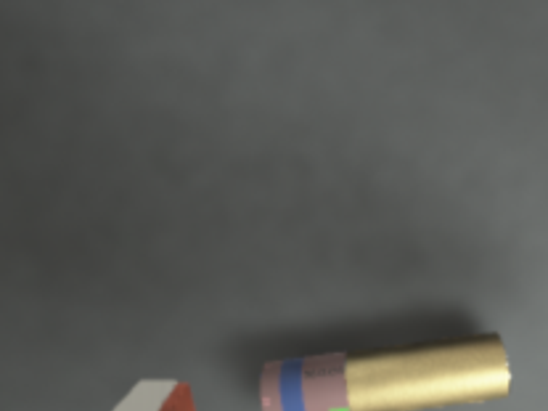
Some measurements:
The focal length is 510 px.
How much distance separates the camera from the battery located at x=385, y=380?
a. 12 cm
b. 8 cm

a

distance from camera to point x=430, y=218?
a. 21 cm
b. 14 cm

b

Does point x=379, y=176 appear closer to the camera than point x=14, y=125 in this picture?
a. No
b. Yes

b

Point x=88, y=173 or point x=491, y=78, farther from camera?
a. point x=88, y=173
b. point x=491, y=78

a

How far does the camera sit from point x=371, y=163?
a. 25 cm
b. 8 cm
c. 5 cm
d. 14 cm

d

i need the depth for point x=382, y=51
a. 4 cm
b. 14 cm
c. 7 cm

b

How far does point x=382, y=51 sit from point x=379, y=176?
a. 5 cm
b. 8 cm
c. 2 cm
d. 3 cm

d

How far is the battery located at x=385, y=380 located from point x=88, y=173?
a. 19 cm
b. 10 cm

b

